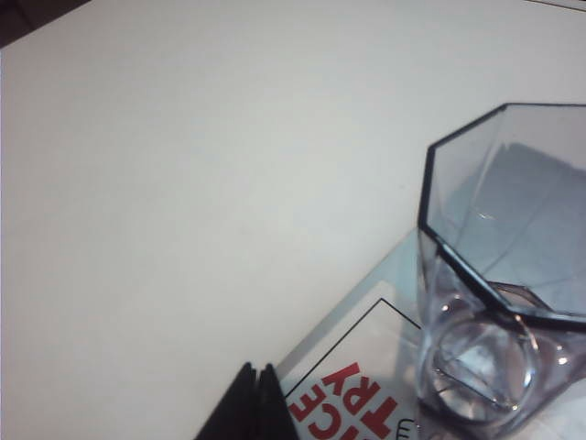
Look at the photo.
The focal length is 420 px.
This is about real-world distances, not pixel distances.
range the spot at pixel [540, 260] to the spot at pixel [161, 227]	24.5 centimetres
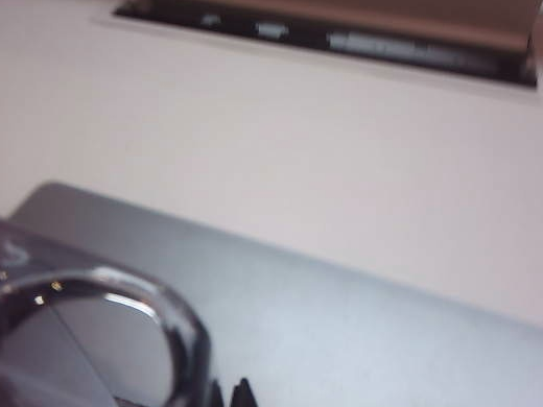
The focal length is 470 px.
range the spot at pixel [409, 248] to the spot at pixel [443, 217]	3.5 centimetres
